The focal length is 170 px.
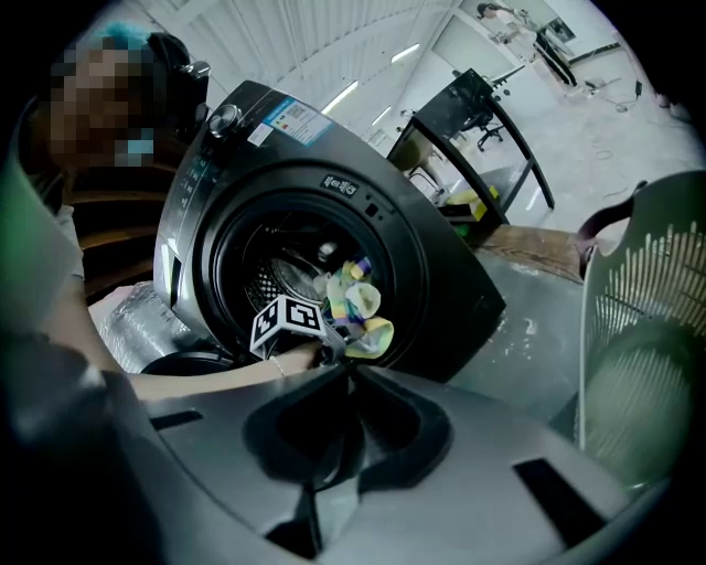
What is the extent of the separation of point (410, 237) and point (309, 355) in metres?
0.250

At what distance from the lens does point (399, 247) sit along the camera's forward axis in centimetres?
28.5

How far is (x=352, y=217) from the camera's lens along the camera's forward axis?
0.268m

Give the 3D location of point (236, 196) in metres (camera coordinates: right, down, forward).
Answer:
(-0.209, -0.154, 0.235)

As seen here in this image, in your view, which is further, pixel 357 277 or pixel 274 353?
pixel 357 277

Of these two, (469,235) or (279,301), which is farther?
(469,235)

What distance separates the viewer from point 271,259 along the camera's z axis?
27.98 inches

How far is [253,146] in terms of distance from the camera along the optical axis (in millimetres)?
200

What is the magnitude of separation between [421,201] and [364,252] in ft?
0.445

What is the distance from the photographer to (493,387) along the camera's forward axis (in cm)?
29.5

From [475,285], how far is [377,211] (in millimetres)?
266

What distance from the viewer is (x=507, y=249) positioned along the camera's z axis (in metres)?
0.474

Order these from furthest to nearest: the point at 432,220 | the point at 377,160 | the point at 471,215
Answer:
the point at 471,215
the point at 432,220
the point at 377,160

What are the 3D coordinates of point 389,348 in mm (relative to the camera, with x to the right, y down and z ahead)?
(78, 146, 366)

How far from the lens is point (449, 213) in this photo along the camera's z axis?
0.756 metres

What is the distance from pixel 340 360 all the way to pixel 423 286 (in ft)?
0.662

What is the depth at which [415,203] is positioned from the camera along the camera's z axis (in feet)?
0.846

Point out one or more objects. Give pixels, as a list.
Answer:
- basket (650, 330)
